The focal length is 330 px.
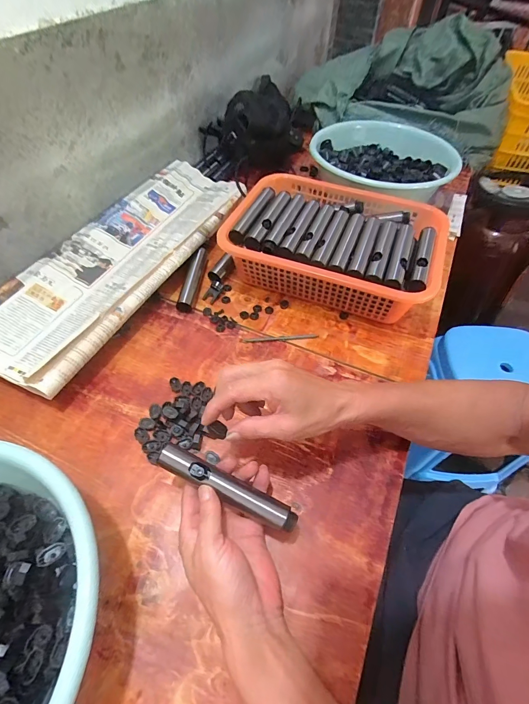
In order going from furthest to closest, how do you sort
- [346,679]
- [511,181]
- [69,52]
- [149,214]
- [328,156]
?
[511,181]
[328,156]
[149,214]
[69,52]
[346,679]

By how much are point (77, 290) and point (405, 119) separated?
81.0 centimetres

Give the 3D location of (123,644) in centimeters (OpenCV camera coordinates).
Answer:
(-12.7, 26.5, 29.4)

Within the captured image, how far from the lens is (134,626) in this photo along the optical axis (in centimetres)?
30.2

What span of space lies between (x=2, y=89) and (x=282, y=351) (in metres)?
0.474

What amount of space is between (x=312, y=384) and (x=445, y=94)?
39.77 inches

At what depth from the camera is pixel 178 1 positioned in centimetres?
58.9

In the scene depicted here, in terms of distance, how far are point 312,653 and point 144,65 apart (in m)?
0.844

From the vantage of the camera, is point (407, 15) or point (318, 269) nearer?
point (318, 269)

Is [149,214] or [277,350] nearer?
[277,350]

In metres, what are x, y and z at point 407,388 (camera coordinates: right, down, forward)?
(0.160, 0.042, 0.364)

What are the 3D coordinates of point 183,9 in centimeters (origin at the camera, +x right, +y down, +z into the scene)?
(-13.9, -59.4, 60.7)

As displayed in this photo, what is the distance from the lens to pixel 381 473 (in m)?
0.393

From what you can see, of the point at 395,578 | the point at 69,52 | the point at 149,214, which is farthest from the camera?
the point at 149,214

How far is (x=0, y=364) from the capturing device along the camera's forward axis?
0.438 metres

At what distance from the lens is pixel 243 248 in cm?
51.3

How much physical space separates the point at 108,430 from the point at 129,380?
7.8 cm

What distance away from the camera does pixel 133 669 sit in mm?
283

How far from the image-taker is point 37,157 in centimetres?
48.6

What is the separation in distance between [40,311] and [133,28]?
459 millimetres

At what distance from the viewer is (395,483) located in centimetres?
38.5

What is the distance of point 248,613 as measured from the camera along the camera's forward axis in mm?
260

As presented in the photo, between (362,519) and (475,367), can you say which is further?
(475,367)
